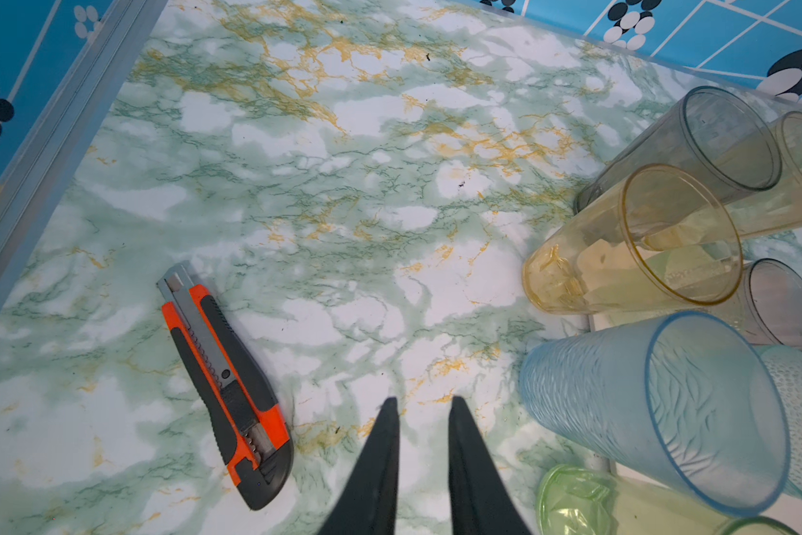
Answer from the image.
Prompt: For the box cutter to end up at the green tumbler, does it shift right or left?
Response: right

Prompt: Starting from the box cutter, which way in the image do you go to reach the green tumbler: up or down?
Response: down

